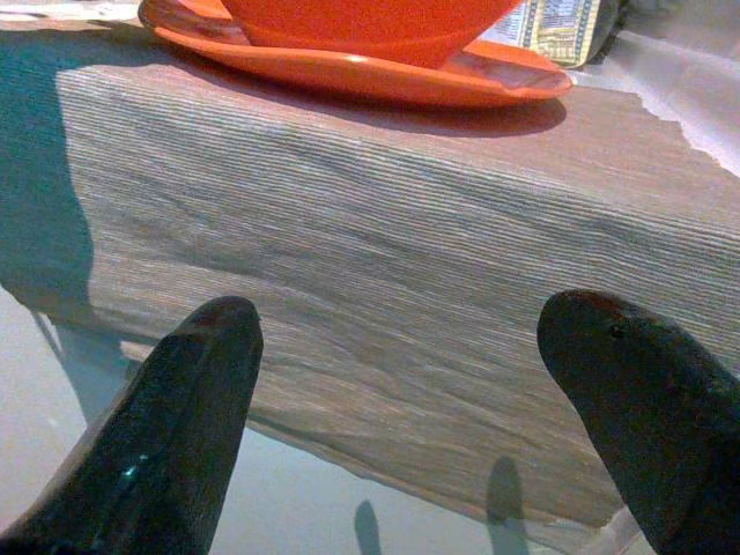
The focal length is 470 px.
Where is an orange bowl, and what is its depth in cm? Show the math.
Location: (407, 31)
Edges: (245, 33), (481, 33)
Size in pixels = 481 − 245 = 236 px
True size ≈ 10.3 cm
Depth = focal length × true size / size in pixels = 470 × 10.3 / 236 = 20.5 cm
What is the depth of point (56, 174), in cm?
19.7
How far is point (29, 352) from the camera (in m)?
0.33
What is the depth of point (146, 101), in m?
0.17
